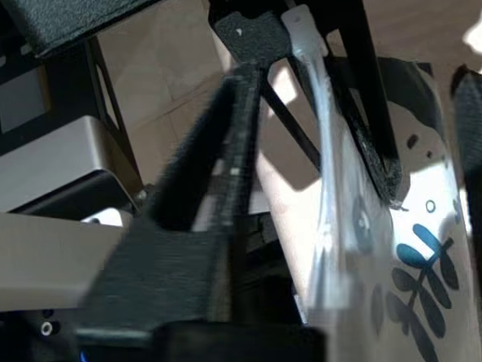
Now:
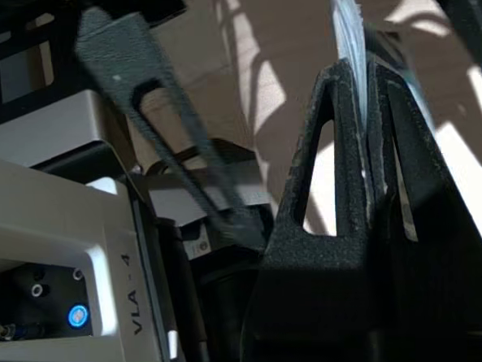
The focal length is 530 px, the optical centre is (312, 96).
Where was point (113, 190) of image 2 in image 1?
[118, 222]
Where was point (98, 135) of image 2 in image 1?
[100, 163]
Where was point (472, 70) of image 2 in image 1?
out of view
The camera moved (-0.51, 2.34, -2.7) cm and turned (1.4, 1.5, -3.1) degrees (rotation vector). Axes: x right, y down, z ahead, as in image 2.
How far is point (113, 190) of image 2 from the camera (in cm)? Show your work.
Same point in image 1: (118, 222)
Lens distortion: small
Without the rotation = (118, 222) rotated by (-1.4, -1.5, 3.1) degrees = (94, 226)
Shift in y = 226 − 190 = 36 px
Pixels from centre = 226 − 96 = 130 px
Depth = (focal length × move down − pixels from centre × move ahead) ÷ shift = (530 × 2.34 − 130 × (-2.7)) ÷ 36 = (1240.2 − (-351)) ÷ 36 = 1591.2 ÷ 36 = 44.2 cm
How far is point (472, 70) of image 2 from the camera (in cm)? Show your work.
Same point in image 1: out of view, so can't triangulate
Depth by eye ≈ 29.5 cm
